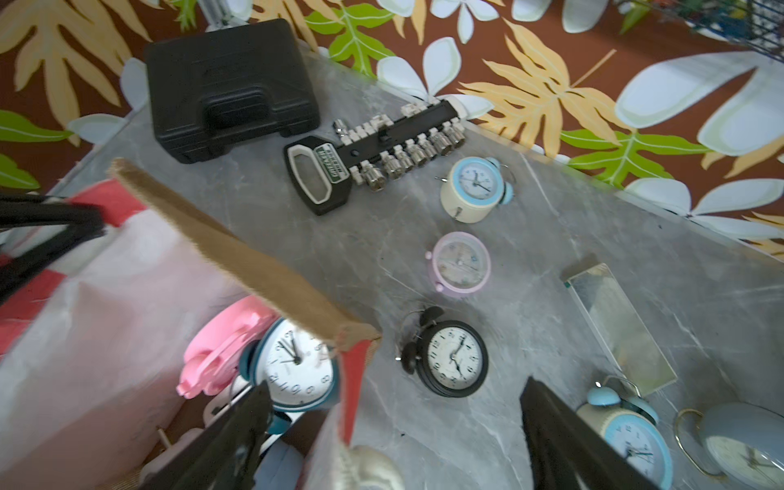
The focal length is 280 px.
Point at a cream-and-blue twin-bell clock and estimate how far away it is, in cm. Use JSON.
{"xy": [475, 189], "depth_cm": 40.5}
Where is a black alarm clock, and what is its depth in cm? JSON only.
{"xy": [445, 354], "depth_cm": 34.1}
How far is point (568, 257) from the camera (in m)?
0.43
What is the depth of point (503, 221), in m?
0.45
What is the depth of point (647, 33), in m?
0.33
